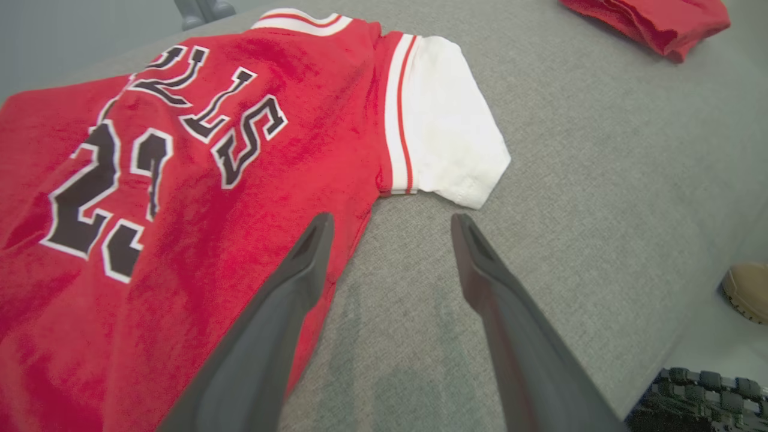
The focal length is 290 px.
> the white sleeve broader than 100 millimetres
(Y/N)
N
